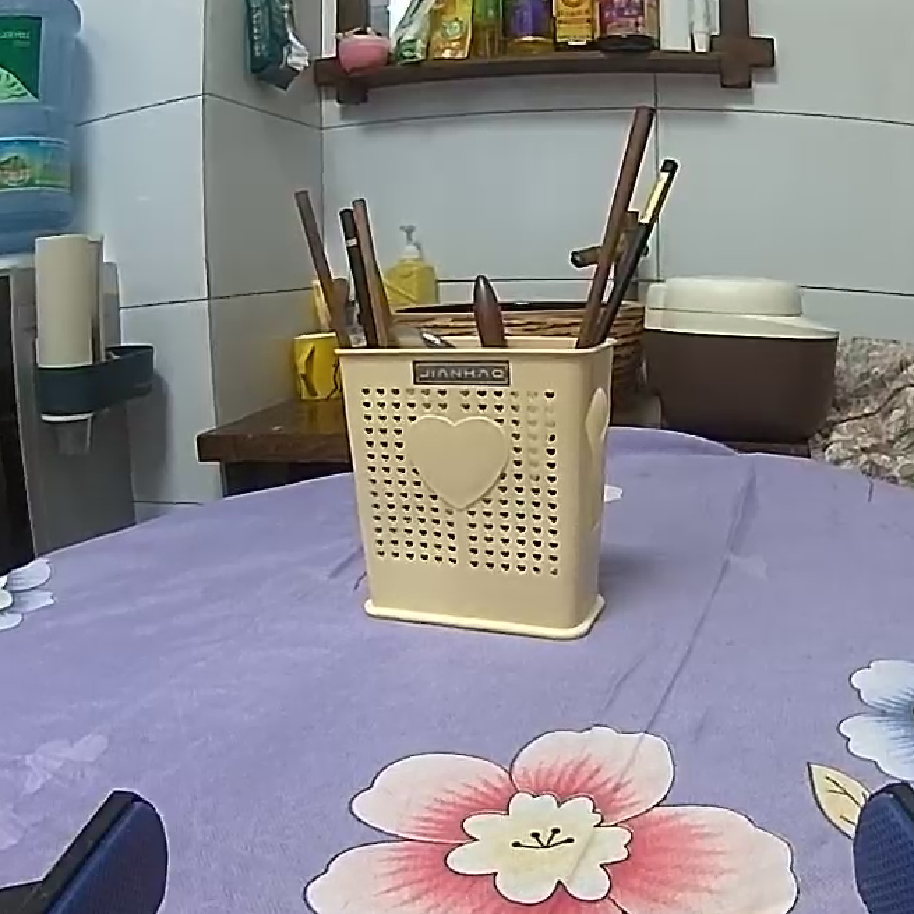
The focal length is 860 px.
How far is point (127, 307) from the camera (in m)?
1.132
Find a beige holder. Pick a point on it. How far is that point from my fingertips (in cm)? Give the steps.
Where the fingertips would meet: at (518, 786), depth: about 12.9 cm
Beige holder: at (476, 451), depth: about 43.9 cm
Ahead = object depth - fingertip depth = 43.9 - 12.9 = 31.0 cm
Right of the fingertips: about -1.9 cm
Down from the fingertips: about -8.6 cm
Straight-line distance = sqrt(ahead^2 + right^2 + down^2) = sqrt(31.0^2 + (-1.9)^2 + (-8.6)^2) = 32.2 cm
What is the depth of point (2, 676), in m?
0.410
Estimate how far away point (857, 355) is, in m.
1.027
